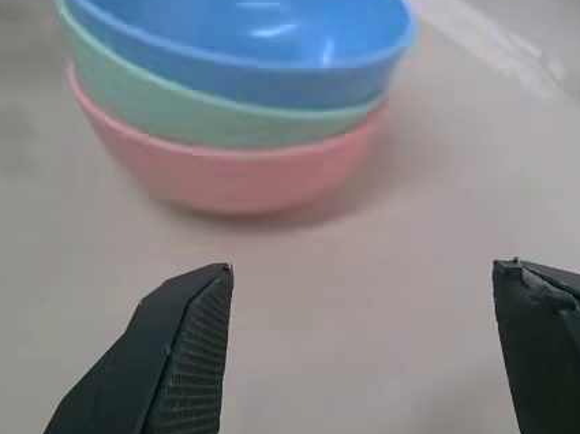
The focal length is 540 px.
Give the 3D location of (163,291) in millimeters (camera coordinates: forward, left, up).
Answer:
(82, 19, -11)

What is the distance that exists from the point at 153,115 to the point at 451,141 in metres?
0.178

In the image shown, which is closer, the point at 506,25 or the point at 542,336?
the point at 542,336

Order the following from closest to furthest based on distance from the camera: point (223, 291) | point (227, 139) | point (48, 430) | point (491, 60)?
point (48, 430) → point (223, 291) → point (227, 139) → point (491, 60)

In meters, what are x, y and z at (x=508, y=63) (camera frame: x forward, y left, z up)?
(0.378, -0.157, 0.110)

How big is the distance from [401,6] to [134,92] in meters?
0.121

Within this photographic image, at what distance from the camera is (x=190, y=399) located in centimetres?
7.2

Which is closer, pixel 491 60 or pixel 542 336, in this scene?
pixel 542 336

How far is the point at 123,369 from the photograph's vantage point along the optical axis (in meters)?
0.066

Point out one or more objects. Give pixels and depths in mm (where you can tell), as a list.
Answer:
- pink bowl [228, 174]: 194 mm
- blue bowl [240, 14]
- green bowl [182, 98]: 174 mm

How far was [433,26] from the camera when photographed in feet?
1.342

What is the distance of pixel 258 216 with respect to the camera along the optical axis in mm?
237

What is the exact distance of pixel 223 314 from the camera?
3.66 inches

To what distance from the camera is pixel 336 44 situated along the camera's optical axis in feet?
0.856

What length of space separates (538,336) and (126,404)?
57mm

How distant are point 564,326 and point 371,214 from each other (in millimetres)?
177

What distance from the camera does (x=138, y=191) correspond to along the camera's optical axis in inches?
9.60

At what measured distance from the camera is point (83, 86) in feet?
0.663
